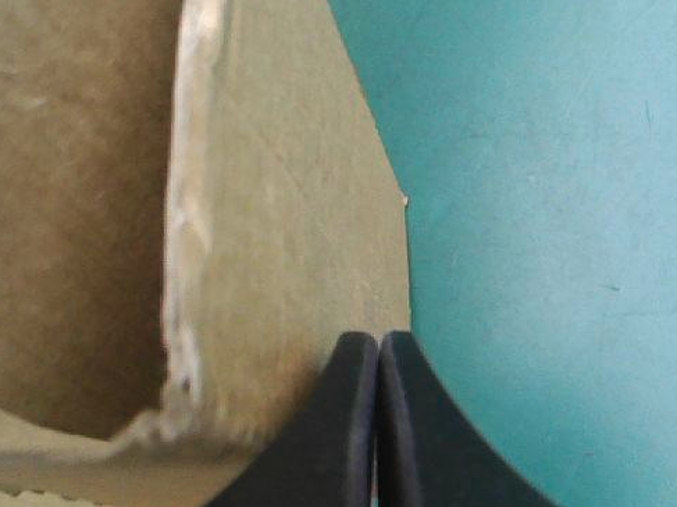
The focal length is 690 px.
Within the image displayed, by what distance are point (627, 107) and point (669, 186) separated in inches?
1.30

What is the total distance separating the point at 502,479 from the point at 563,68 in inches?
8.39

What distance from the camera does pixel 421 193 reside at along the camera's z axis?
26.2 cm

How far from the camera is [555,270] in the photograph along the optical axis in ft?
0.80

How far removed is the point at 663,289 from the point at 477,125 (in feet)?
0.29

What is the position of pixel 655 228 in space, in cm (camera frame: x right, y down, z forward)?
(11.1, -0.9, 23.6)

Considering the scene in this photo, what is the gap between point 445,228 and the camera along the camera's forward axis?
25.7 cm

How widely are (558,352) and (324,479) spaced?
17.8cm

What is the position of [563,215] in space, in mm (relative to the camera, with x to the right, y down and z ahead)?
(82, -14, 246)

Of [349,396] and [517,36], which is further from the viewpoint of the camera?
[517,36]

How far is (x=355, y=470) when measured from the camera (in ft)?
0.26

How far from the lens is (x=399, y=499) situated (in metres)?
0.08

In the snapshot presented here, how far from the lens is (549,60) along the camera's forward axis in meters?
0.26

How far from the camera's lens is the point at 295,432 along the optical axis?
0.287 feet

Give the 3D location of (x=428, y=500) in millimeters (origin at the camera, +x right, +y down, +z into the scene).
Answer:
(9, 25, 72)

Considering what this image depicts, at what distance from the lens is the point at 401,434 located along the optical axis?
0.09 metres

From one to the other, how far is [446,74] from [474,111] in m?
0.02

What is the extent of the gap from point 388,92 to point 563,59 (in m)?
0.07

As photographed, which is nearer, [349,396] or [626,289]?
[349,396]

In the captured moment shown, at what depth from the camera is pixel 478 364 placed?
9.62 inches
